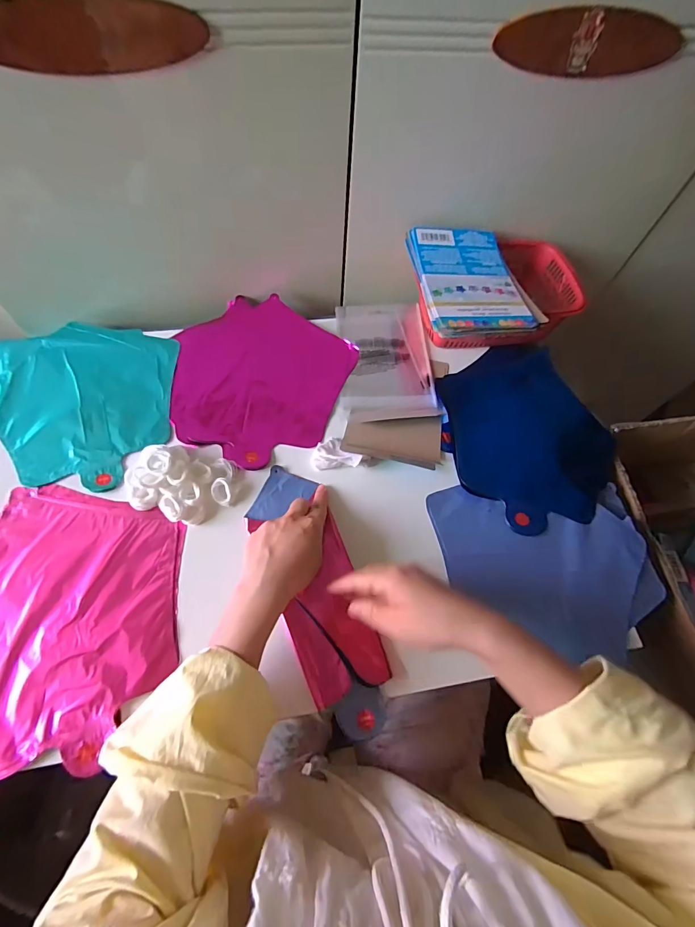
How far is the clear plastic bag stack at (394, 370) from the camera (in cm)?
55.2
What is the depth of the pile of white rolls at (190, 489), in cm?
43.0
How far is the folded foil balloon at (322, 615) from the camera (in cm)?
40.9
